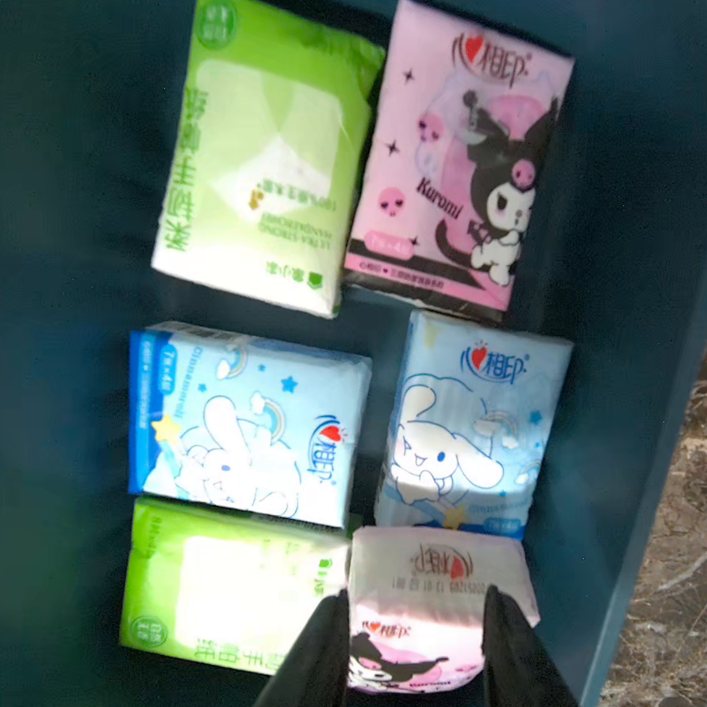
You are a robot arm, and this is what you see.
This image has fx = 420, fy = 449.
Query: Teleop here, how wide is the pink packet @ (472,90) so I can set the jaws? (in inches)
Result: 1.9
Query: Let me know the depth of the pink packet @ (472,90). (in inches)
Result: 4.4
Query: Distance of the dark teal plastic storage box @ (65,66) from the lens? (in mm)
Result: 96
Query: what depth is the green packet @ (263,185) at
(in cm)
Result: 11.3
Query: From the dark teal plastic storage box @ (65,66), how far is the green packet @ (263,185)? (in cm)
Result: 4.7
